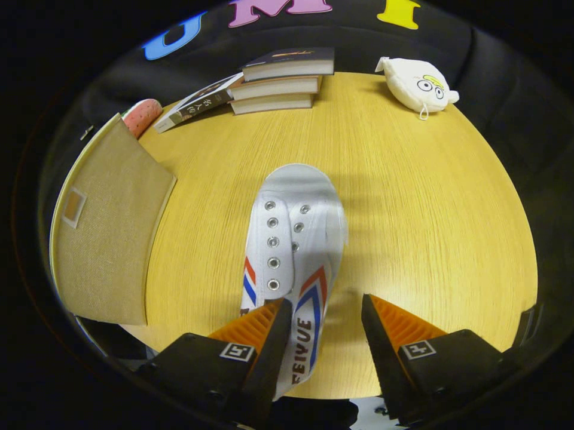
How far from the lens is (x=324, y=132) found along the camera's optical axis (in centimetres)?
27.6

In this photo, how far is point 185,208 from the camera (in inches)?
10.33

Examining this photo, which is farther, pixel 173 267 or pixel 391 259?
pixel 173 267

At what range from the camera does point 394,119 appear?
269 millimetres

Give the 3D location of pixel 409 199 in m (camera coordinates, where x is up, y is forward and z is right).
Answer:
(0.023, 0.196, 0.142)

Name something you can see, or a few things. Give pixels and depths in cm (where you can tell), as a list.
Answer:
- wooden table [418,227]: 17.8 cm
- beige fabric storage box [110,233]
- white plush toy [418,85]
- white shoe [293,239]

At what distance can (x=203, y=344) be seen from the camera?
0.230 ft

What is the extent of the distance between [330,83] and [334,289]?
504 millimetres

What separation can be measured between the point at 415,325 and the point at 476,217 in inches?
7.95

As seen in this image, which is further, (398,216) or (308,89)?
(308,89)

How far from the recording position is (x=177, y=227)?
0.249m

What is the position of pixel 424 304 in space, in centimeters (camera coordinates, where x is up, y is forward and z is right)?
(-10.4, 13.9, 13.1)

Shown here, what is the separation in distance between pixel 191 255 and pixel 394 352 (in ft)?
0.777

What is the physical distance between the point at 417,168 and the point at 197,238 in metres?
0.307

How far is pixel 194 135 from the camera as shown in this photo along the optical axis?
35.5 centimetres

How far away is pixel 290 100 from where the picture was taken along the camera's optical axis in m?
0.306

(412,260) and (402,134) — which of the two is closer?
(412,260)

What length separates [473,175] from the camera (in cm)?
18.8
